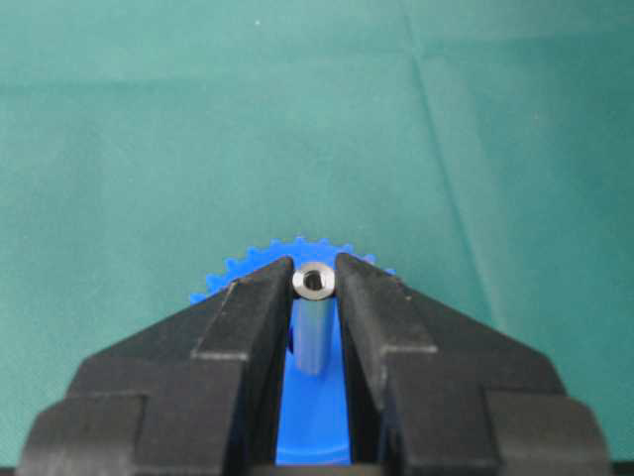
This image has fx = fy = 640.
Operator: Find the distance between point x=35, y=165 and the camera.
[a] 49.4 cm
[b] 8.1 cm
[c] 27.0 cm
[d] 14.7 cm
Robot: c
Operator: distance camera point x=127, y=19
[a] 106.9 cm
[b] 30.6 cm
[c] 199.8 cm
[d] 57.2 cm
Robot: b
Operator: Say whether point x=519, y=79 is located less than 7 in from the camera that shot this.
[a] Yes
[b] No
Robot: b
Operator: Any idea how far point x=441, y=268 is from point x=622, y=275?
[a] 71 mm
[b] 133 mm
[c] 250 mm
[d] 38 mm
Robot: a
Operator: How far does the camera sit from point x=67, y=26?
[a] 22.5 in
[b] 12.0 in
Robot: b
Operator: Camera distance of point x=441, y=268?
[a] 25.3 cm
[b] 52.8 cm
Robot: a
